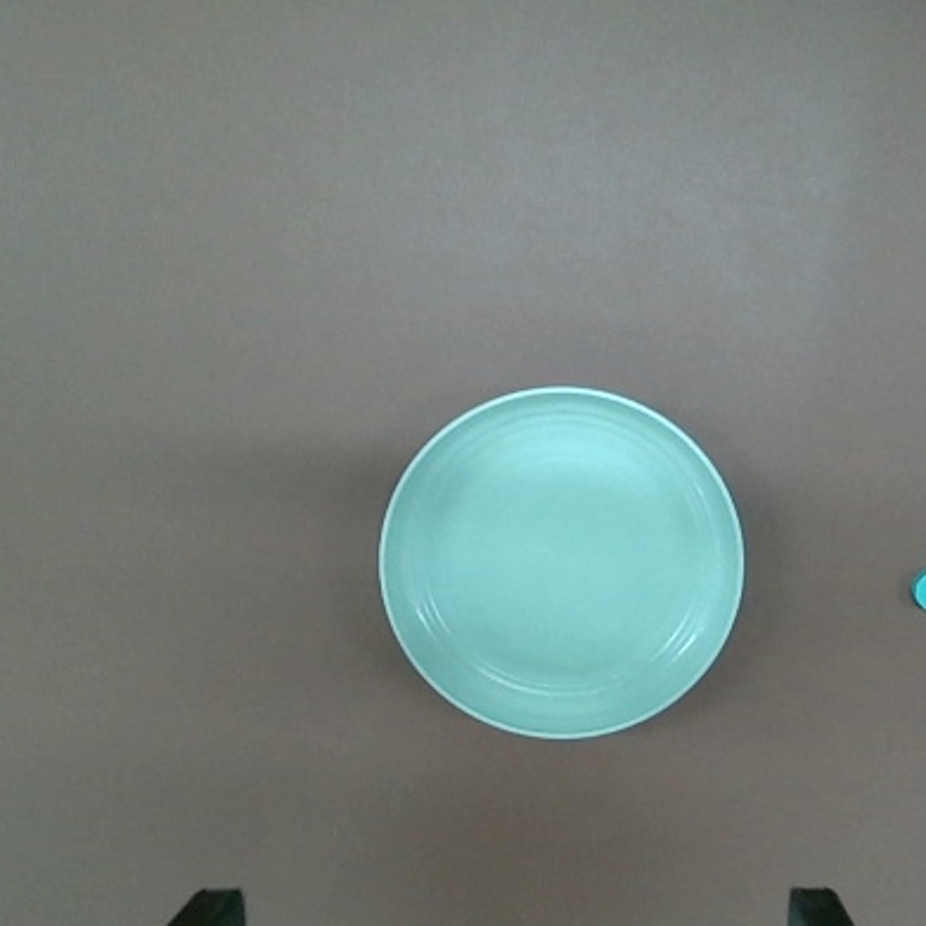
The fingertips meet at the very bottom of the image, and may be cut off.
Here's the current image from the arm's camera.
Prompt: Estimate how far the green plate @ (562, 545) sits to the left or right of the gripper tips. (in mm)
Response: right 1

Prompt: Along the line the hand is pointing, how far ahead of the fingertips does the green plate lie, in mm? Just the number.
Response: 356

